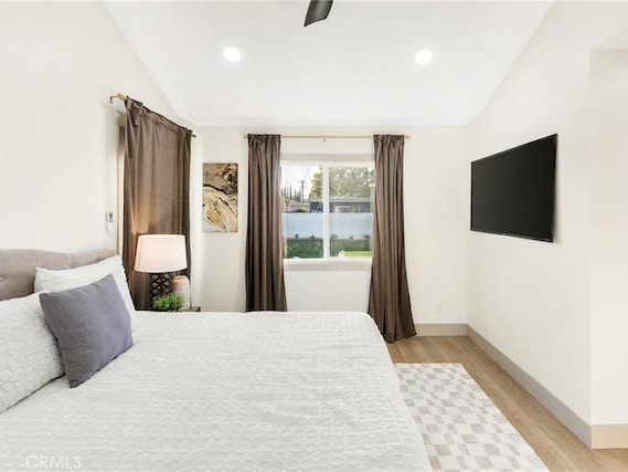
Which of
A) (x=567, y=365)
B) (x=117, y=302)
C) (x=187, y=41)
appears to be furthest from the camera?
(x=187, y=41)

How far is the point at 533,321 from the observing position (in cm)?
258

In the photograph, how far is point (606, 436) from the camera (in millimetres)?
1965

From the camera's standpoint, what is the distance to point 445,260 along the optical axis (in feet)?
12.5

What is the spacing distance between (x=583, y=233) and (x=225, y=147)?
331 cm

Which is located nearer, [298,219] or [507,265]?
[507,265]

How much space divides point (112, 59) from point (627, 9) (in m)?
3.21

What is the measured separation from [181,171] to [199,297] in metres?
1.41

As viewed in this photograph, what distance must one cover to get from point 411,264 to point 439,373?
1.25 meters

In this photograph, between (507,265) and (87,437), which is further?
(507,265)

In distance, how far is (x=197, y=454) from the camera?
0.94 m

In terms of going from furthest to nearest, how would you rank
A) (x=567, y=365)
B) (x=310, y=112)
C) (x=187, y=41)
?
(x=310, y=112), (x=187, y=41), (x=567, y=365)

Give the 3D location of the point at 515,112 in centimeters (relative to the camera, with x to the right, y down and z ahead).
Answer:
(169, -103, 282)

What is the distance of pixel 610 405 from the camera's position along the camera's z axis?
198 centimetres

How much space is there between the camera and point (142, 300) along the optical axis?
8.98ft

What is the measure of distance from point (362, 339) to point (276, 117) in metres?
2.65

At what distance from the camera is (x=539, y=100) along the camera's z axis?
2.49 m

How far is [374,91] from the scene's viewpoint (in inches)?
127

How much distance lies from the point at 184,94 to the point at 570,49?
3.11 m

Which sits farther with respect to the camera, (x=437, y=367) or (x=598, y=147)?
(x=437, y=367)

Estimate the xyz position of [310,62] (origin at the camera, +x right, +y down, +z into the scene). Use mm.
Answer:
(-27, -1486, 2911)

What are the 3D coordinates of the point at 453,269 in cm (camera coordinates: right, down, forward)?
(158, 38, 383)

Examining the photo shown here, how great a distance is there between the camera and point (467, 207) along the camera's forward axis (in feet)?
12.4
